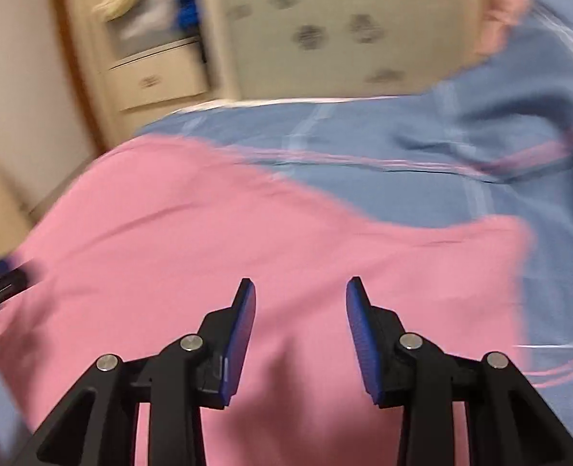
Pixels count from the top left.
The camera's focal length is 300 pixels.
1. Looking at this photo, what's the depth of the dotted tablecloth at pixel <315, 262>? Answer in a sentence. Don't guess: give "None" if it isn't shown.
None
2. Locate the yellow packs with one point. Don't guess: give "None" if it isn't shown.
None
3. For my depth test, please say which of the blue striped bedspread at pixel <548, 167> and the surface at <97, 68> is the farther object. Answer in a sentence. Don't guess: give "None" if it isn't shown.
In terms of distance to the camera, between the blue striped bedspread at pixel <548, 167> and the surface at <97, 68> the larger belongs to the surface at <97, 68>.
